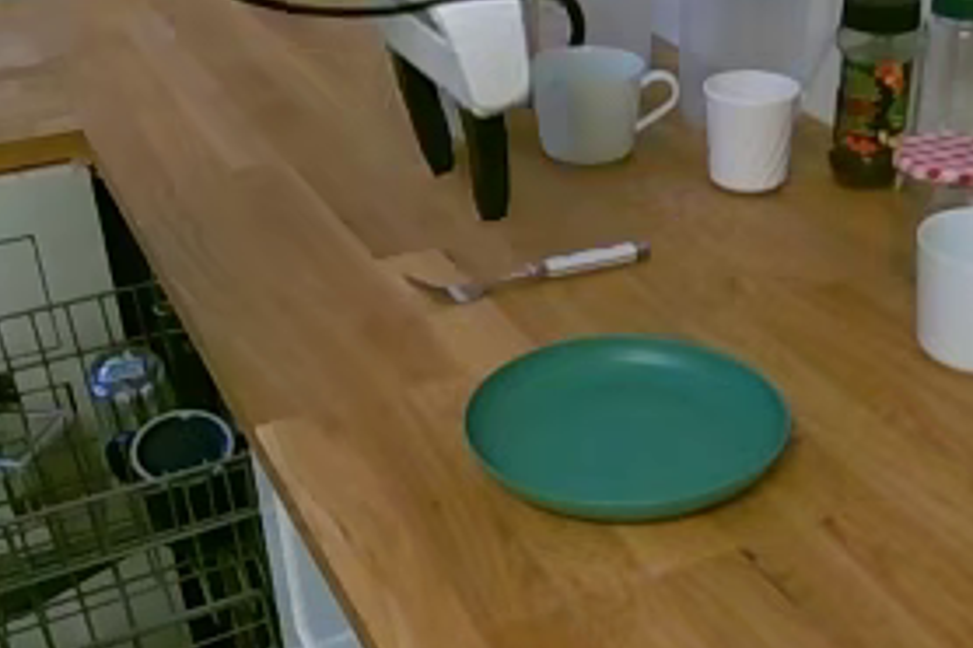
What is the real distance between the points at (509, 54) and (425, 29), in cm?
6.6
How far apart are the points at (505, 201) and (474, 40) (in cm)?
14.0
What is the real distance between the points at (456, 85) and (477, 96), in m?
0.026
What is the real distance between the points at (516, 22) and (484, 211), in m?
0.145
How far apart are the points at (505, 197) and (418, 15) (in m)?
0.127
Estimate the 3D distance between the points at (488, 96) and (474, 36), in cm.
3.5
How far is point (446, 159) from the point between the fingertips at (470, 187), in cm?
4.0
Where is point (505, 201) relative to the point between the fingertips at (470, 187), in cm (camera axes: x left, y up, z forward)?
-2.7, -1.6, -3.8
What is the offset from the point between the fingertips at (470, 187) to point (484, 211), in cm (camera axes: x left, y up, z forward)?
-1.4, -2.4, -4.1
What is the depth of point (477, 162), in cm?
85.0
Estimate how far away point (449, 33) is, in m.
0.755
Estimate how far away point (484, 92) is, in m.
0.777
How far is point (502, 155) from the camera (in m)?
0.857
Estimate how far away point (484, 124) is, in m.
0.834
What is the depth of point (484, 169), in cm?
85.7
